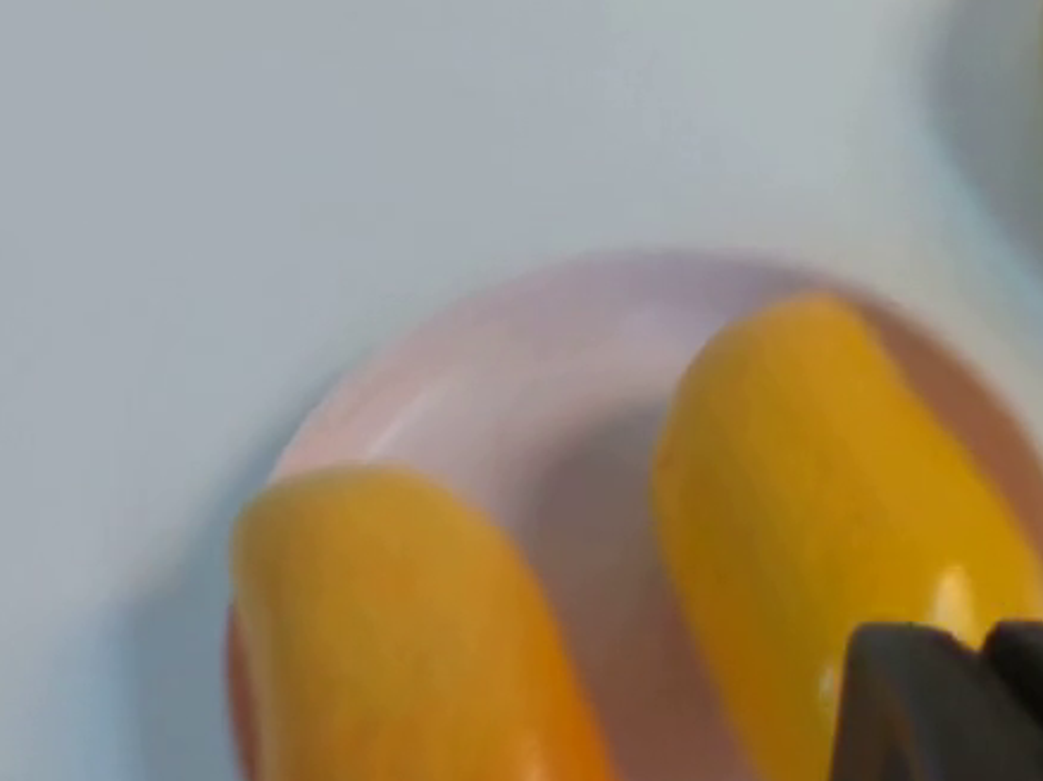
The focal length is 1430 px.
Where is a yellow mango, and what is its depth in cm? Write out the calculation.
Position in the image: (834, 508)
Opposite edges: (699, 646), (957, 439)
Apparent span = √((957 - 699)² + (646 - 439)²) = 331 px
Real span ≈ 6.5 cm
Depth = focal length · real span / apparent span = 1430 · 6.5 / 331 = 28.1 cm
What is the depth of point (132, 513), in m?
0.376
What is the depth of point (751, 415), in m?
0.287
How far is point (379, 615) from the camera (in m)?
0.280
